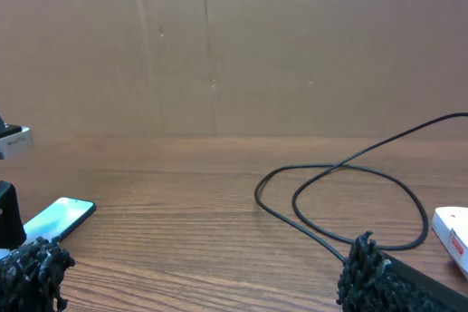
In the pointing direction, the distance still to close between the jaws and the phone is 26.8 centimeters.
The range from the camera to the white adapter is 29.3 centimeters.
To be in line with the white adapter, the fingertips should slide 26.0 centimeters right.
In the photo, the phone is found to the left of the gripper.
